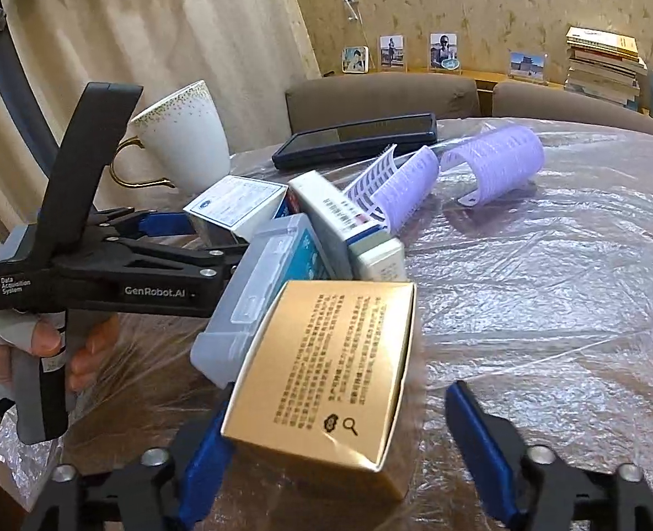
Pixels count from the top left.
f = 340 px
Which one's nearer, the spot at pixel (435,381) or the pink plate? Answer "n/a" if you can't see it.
n/a

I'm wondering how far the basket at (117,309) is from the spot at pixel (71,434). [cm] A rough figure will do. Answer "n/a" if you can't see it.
n/a

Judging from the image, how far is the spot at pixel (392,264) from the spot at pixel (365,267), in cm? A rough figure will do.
About 1 cm.

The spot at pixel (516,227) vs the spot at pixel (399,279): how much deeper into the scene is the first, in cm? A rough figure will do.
About 5 cm.

